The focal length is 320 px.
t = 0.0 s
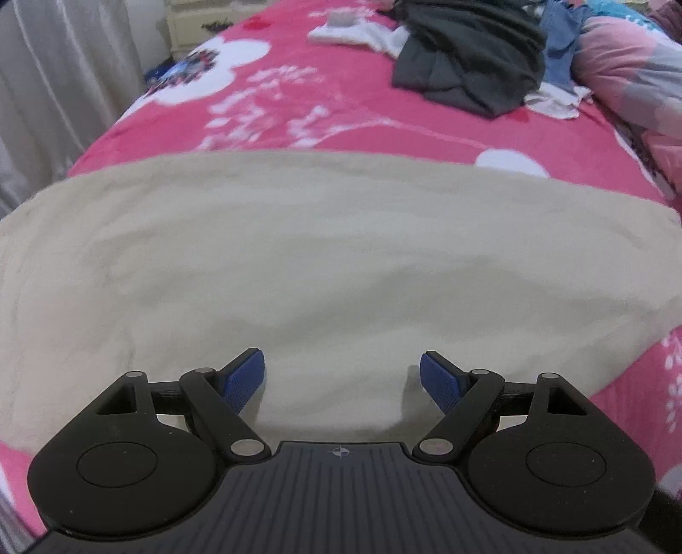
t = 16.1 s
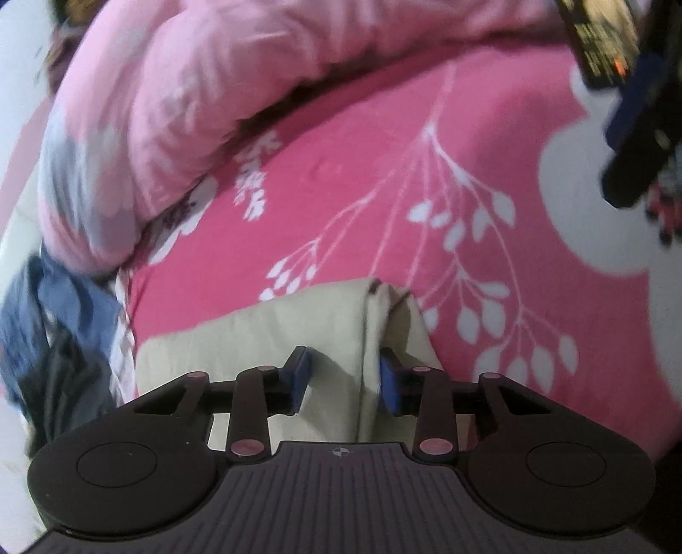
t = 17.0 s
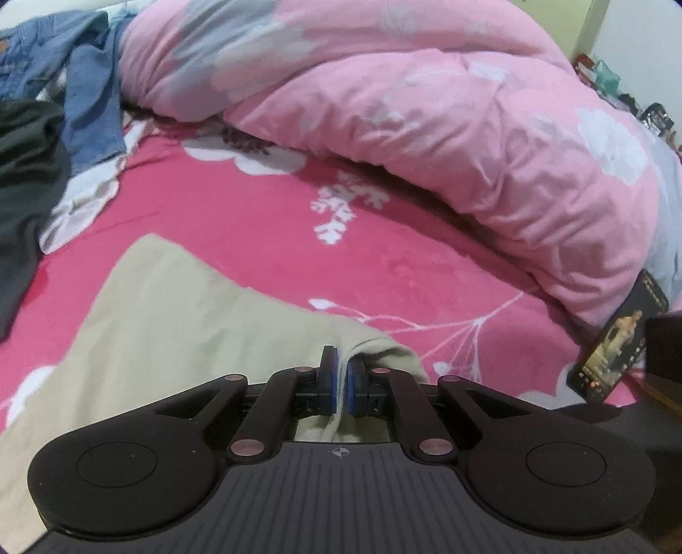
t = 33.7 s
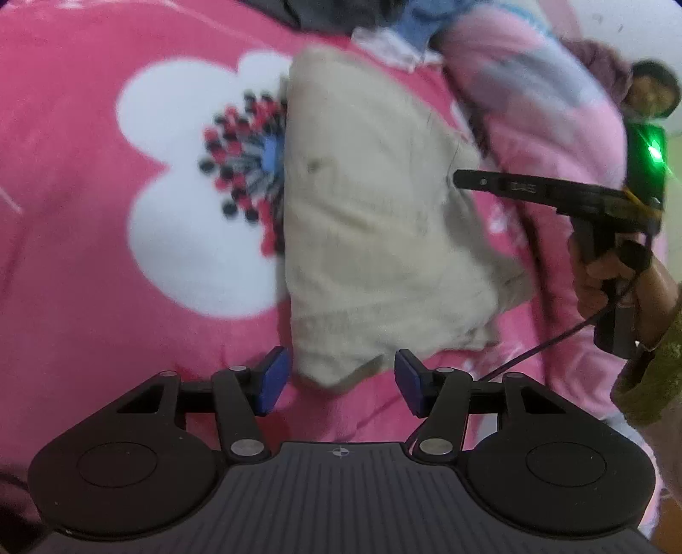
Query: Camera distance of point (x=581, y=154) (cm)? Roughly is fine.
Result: About 37 cm.
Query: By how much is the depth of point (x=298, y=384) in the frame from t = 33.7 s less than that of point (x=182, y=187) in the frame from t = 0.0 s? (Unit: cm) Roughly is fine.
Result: 3 cm.
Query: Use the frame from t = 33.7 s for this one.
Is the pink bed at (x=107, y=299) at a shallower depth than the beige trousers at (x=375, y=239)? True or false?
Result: True.
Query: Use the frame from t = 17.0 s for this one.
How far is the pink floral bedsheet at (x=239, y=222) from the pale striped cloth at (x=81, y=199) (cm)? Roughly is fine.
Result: About 20 cm.
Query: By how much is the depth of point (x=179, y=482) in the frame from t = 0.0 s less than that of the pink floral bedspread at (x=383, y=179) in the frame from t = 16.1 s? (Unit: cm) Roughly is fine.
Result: 17 cm.
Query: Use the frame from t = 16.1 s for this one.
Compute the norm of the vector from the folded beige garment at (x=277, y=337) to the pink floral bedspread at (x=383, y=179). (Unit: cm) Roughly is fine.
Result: About 13 cm.
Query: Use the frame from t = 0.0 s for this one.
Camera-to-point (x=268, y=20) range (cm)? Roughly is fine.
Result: About 42 cm.
